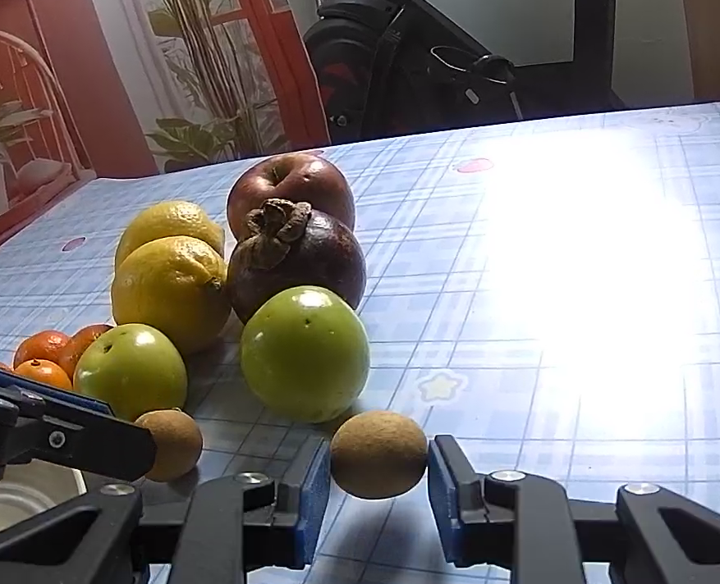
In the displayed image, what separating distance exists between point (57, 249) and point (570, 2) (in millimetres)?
1108

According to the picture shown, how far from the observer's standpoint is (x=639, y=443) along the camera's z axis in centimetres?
16.8

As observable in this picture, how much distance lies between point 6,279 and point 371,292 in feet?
1.253

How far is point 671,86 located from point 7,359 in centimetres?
122.8

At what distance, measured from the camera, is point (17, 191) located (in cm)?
91.1

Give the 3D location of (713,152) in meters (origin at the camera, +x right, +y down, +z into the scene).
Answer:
(0.207, -0.083, 0.313)

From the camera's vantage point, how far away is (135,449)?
7.03 inches

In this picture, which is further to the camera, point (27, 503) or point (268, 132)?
point (268, 132)

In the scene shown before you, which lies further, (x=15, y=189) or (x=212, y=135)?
(x=212, y=135)

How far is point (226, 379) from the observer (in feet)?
0.866

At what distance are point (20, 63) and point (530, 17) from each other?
1.024 m

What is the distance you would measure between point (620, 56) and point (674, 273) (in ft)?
3.584

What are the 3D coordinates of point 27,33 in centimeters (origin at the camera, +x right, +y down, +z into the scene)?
(-55.6, -43.2, 85.1)

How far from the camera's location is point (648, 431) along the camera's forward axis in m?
0.171

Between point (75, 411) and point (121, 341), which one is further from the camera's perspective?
point (121, 341)

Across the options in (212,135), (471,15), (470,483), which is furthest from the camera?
(471,15)

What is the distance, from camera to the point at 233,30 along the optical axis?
1093mm

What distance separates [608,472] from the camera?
0.164 metres

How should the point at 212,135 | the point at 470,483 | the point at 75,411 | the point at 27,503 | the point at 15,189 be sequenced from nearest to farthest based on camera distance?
the point at 470,483, the point at 75,411, the point at 27,503, the point at 15,189, the point at 212,135

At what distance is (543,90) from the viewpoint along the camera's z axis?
0.964 meters

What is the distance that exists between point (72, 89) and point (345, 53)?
57.1 cm

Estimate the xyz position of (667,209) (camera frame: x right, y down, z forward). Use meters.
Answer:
(0.151, -0.041, 0.274)

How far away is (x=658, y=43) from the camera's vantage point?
1.060 metres
